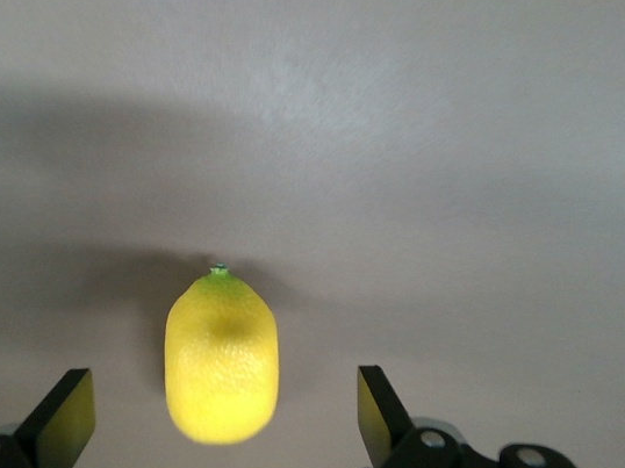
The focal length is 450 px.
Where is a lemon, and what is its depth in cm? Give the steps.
Position in the image: (221, 328)
Edges: (165, 354), (278, 354)
Apparent size = 278 - 165 = 113 px
Real size ≈ 5.2 cm
Distance from the camera = focal length × real size / apparent size = 450 × 5.2 / 113 = 20.7 cm
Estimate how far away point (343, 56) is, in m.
0.23
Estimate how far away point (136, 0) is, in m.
0.21
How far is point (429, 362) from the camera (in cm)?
27.5
